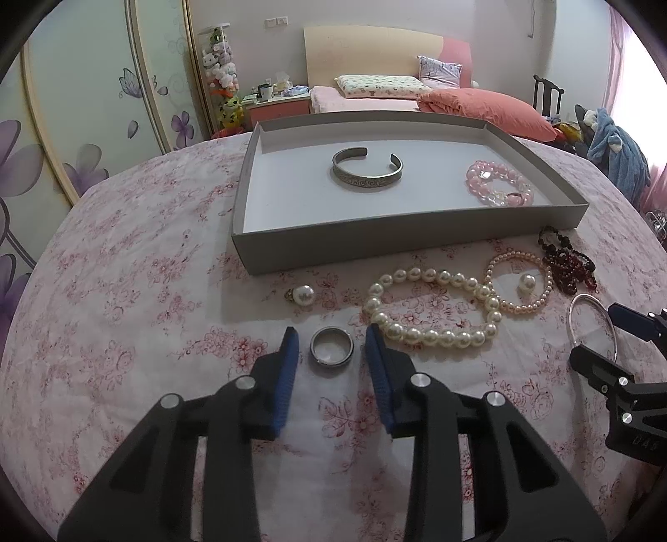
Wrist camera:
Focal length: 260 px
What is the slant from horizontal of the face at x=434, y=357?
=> 0°
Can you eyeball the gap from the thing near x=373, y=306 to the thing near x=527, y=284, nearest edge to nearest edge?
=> 27 millimeters
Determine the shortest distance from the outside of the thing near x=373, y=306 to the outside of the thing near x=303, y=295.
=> 27 millimeters
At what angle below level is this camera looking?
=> 52°
